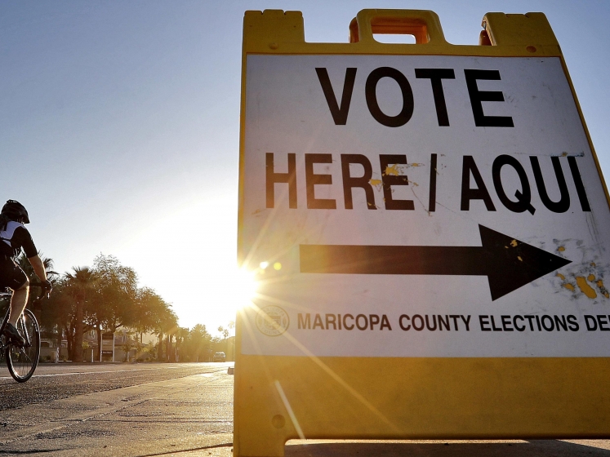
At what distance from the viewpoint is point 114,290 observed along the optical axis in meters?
50.2

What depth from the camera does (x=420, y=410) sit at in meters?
1.73

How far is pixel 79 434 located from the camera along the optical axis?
243cm

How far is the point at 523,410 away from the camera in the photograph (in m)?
1.74

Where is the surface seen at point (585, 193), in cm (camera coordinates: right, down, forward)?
(112, -14, 212)

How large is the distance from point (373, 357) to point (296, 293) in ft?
1.14

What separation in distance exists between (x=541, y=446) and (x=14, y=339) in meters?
5.44

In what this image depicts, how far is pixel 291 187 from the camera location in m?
2.04

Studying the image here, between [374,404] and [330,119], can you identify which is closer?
[374,404]

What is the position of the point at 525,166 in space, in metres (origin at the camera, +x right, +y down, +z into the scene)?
(0.90, -0.25, 2.16)

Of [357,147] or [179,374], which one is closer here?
[357,147]

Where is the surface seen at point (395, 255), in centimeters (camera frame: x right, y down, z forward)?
(34, 10, 195)

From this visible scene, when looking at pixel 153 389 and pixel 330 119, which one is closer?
pixel 330 119

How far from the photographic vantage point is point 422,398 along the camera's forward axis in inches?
68.7

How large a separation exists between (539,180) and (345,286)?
925mm

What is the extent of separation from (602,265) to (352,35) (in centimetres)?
154

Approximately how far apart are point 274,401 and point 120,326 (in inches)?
2224

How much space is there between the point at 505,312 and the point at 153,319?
54775mm

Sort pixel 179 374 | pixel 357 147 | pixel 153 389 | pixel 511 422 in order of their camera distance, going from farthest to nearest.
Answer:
pixel 179 374 > pixel 153 389 > pixel 357 147 > pixel 511 422

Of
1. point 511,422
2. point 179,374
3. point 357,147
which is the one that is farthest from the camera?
point 179,374

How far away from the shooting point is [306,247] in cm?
194

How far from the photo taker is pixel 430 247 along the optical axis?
6.48 ft

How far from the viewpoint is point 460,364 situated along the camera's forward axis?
5.91 feet
